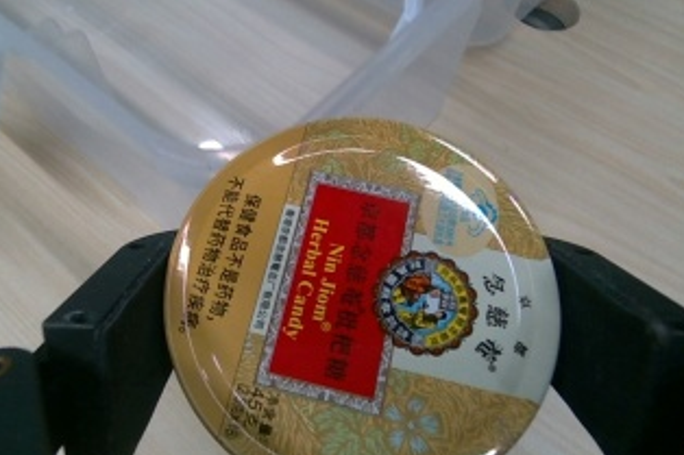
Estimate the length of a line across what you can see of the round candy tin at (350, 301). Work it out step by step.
Actual size ≈ 5.9 cm
Opposite edges: (166, 301), (556, 301)
Size in the image = 556 − 166 = 390 px
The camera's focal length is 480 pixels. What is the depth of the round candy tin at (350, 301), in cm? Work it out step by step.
Depth = focal length × actual size / size in the image = 480 × 5.9 / 390 = 7.3 cm
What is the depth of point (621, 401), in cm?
6.7
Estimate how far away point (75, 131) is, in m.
0.266
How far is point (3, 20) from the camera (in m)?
0.167
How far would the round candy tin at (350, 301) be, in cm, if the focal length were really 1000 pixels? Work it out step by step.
Depth = focal length × actual size / size in the image = 1000 × 5.9 / 390 = 15.1 cm
